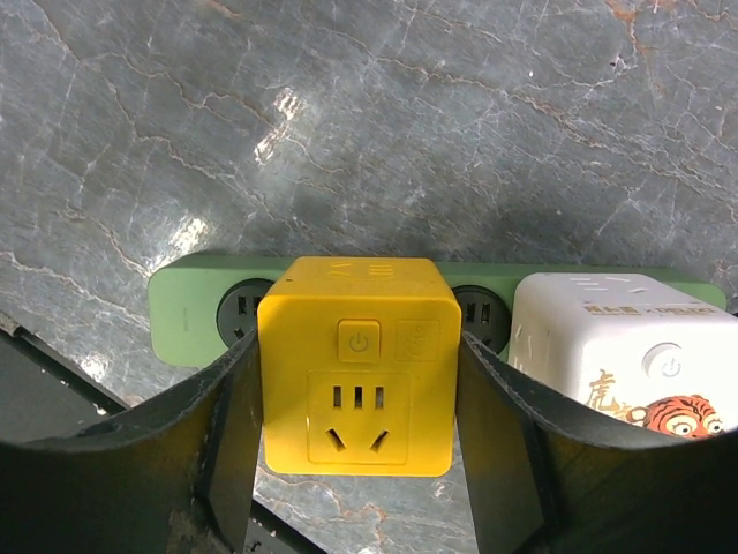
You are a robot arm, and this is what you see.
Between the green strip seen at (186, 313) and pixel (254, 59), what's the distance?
11.5 centimetres.

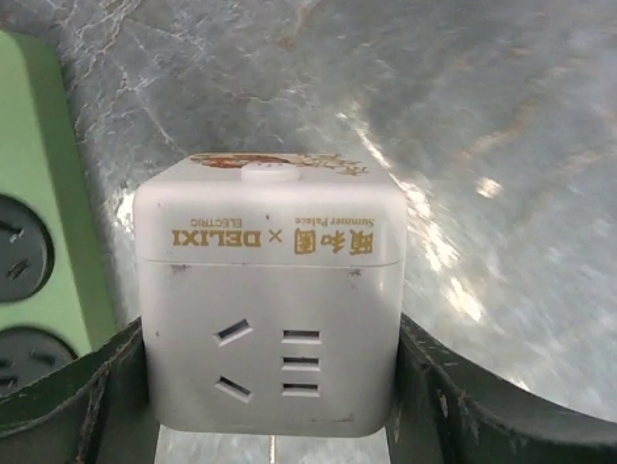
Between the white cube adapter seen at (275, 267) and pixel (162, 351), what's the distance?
3.1 centimetres.

